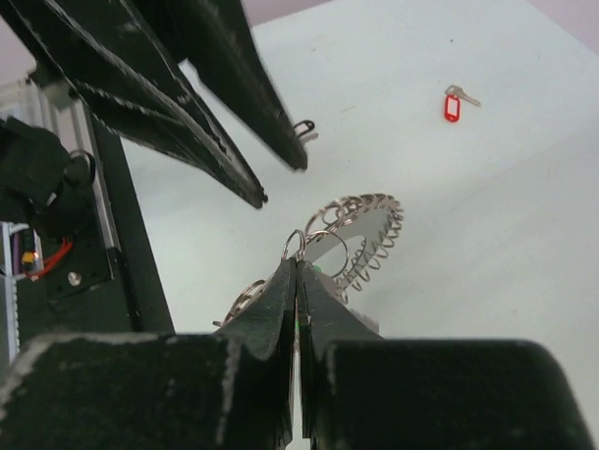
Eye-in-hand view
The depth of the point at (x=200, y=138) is 133 mm.
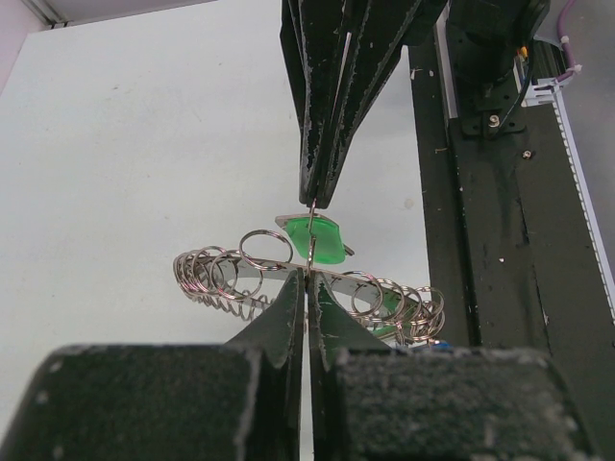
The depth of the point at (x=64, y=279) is 488 mm.
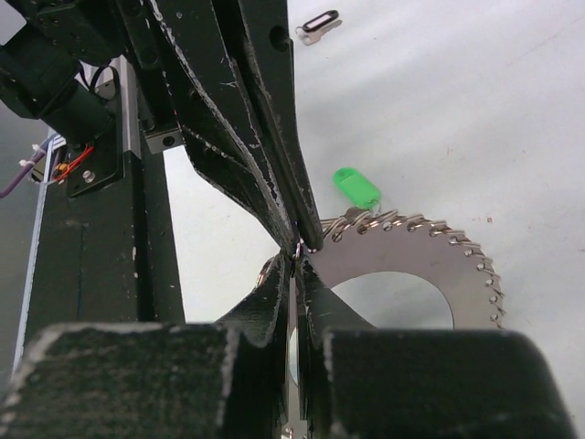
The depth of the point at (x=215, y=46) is 123 mm.
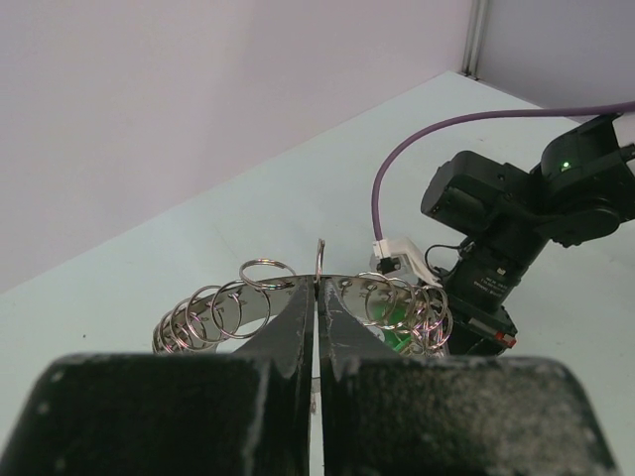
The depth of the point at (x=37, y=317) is 567 mm.
